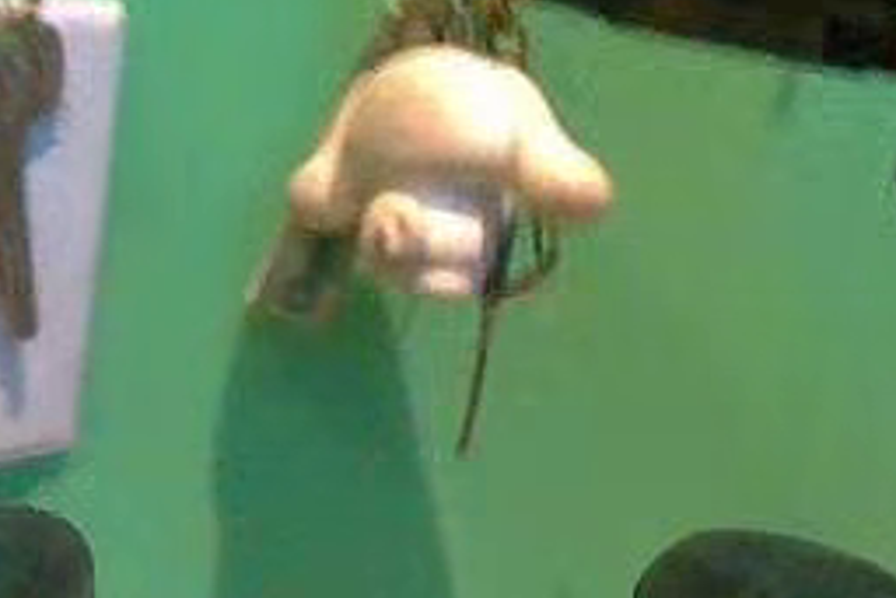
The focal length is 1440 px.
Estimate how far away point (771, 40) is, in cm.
20.0
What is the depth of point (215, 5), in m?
0.235
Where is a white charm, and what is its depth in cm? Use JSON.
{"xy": [446, 145], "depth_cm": 21.7}
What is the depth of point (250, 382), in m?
0.274
